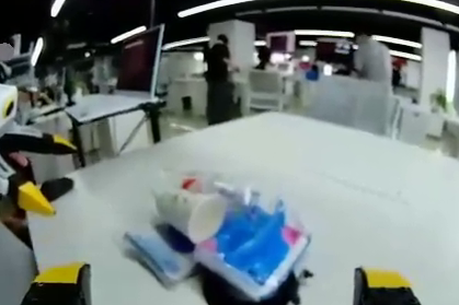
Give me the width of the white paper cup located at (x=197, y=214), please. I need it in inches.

2.2 in

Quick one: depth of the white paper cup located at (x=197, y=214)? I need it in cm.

28.9 cm

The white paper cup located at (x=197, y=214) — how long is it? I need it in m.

0.096 m

